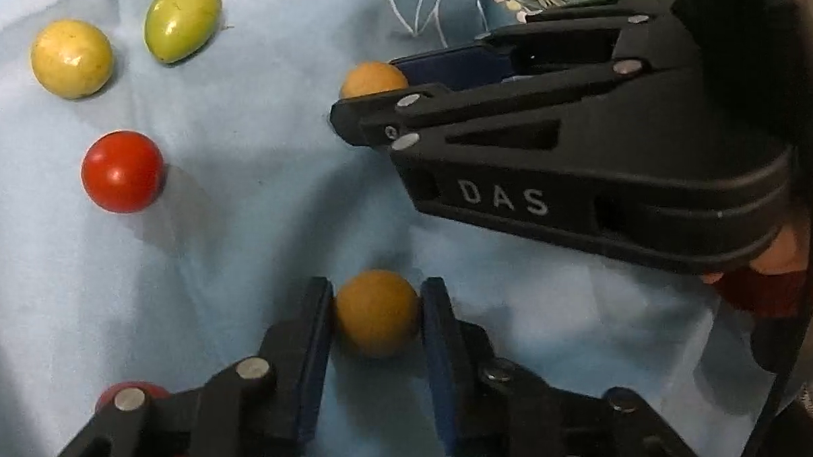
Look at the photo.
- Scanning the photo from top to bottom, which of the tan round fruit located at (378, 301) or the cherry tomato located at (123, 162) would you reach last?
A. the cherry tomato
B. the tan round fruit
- B. the tan round fruit
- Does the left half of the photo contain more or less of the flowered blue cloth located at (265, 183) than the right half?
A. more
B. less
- A. more
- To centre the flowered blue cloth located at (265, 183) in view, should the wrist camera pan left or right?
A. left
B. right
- A. left
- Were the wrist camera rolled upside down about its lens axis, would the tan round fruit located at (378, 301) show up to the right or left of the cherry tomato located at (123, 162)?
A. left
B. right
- A. left
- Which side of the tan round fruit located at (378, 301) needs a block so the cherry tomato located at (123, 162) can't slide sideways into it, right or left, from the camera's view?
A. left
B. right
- A. left
